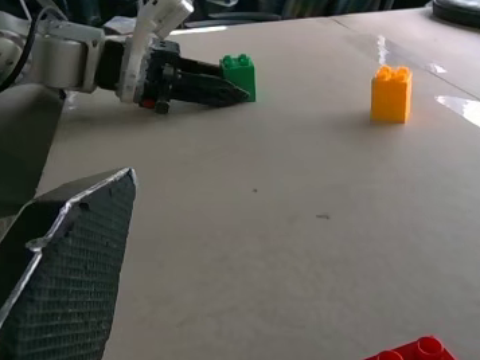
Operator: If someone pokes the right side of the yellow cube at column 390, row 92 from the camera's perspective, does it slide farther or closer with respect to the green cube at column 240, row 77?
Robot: closer
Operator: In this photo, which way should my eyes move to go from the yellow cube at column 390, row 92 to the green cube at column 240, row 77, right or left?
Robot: left
